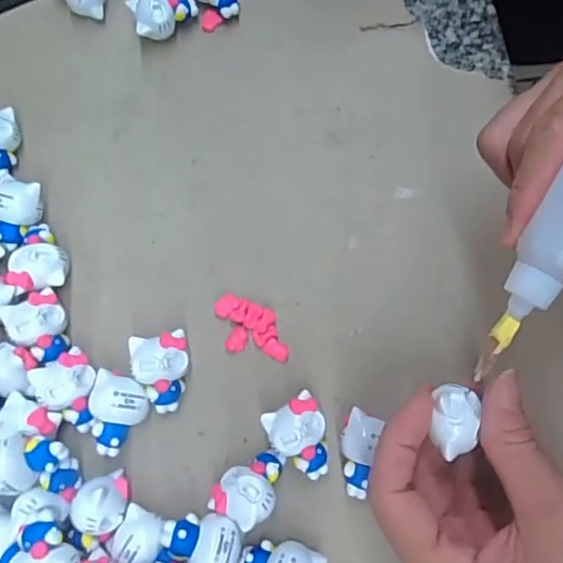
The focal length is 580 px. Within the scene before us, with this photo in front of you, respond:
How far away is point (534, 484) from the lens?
0.632 feet

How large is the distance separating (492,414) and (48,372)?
0.188m

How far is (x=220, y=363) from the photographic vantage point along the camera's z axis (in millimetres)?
277

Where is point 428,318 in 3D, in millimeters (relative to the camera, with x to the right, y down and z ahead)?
(71, 18, 275)

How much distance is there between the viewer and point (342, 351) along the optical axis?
0.276 m

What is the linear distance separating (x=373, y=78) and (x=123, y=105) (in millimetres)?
137

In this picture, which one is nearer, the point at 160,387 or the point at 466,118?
the point at 160,387

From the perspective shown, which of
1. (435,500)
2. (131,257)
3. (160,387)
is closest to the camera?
(435,500)

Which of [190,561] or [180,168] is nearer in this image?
[190,561]

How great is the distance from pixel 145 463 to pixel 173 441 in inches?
0.61

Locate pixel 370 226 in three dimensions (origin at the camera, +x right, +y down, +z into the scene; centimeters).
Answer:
(4.5, -2.8, 29.4)

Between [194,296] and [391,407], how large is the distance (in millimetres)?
108

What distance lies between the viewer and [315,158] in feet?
1.002

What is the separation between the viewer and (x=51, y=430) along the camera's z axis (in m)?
0.259

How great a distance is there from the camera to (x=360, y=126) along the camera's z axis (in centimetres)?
30.7

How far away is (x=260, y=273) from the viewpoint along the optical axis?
28.8 cm

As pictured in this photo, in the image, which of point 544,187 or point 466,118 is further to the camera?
point 466,118

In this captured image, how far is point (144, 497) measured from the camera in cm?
26.1

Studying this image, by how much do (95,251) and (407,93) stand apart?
0.601 ft

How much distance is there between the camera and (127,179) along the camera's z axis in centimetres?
30.7

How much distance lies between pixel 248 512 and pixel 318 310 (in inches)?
3.83

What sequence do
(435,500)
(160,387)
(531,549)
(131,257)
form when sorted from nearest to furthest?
(531,549) → (435,500) → (160,387) → (131,257)

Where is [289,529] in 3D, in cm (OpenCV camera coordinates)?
(0.4, 10.9, 25.4)
